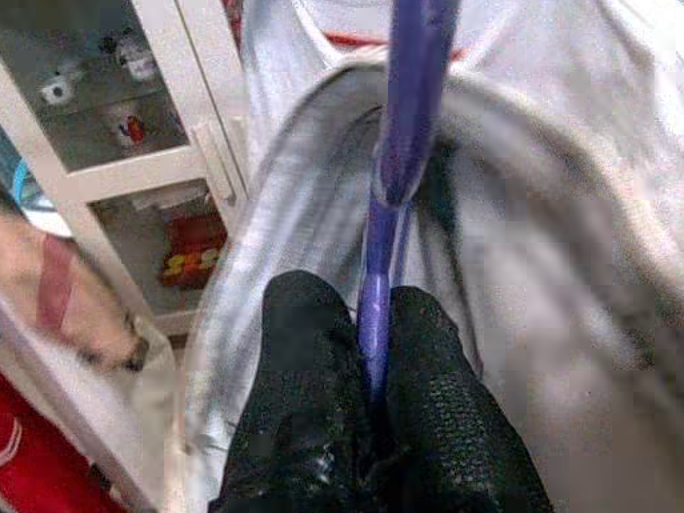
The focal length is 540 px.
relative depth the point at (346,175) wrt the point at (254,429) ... 57 mm.
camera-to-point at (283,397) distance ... 63 mm.
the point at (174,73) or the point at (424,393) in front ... The point at (424,393).
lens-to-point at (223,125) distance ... 876 mm.
